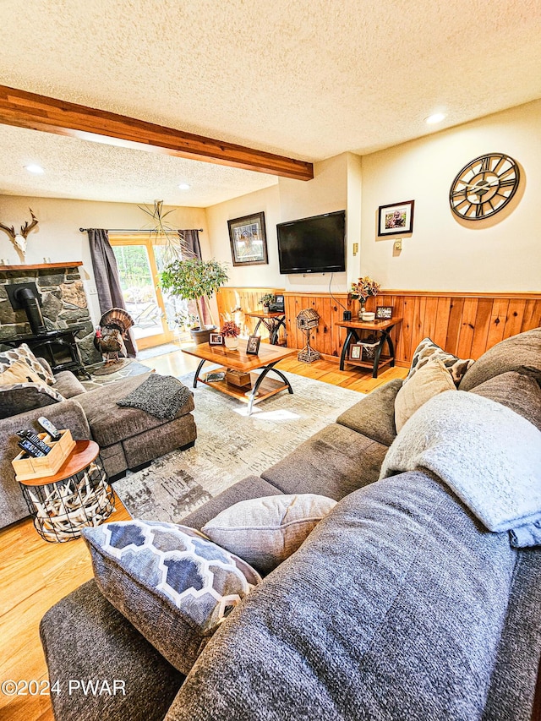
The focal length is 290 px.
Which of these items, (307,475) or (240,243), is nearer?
(307,475)

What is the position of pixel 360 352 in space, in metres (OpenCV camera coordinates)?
(1.13, -0.11, 3.70)

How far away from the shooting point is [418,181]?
311cm

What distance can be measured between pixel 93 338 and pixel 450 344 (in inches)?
194

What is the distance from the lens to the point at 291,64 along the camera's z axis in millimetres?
1709

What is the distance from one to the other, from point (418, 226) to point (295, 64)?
2115 millimetres

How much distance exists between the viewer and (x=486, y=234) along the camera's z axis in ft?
9.30

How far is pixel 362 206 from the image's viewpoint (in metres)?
3.57

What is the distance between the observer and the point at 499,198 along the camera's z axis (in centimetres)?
270

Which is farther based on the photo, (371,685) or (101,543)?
(101,543)

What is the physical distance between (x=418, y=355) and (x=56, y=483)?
7.05 ft

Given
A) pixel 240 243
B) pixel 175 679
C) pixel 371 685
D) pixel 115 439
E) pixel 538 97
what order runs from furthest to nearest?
1. pixel 240 243
2. pixel 538 97
3. pixel 115 439
4. pixel 175 679
5. pixel 371 685

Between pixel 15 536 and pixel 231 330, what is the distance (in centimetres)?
225

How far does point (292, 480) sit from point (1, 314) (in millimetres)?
4543

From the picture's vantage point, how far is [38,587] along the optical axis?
4.58 feet

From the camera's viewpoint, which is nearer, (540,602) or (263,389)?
(540,602)

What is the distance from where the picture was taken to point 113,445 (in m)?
2.00

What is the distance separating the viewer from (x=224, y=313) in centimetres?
630

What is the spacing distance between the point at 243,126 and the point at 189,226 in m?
3.56

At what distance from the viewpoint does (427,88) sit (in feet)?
6.82

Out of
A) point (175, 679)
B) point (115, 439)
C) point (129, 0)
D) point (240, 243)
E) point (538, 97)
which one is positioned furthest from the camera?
point (240, 243)

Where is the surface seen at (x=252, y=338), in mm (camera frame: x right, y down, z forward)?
(-188, -227, 3041)

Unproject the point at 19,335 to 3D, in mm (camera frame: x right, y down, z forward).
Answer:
(-3346, -339, 3934)
